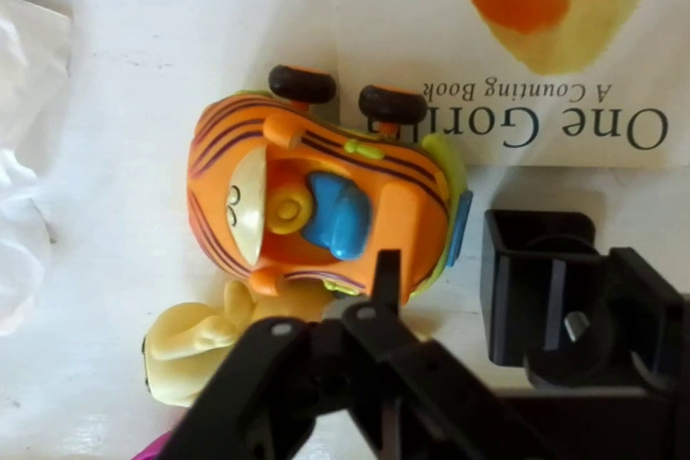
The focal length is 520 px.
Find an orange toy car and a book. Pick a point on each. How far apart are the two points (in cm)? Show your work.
Orange toy car: pixel (315, 193), depth ~ 20.2 cm
Book: pixel (542, 40), depth ~ 21.8 cm
Offset across the image ~ 11.3 cm
Depth offset = 21.8 - 20.2 = 1.6 cm
Distance = sqrt(offset across the image**2 + depth offset**2) = sqrt(11.3**2 + 1.6**2) = 11.4 cm
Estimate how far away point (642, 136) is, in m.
0.23
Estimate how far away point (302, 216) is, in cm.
20.1
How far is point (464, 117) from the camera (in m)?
0.23
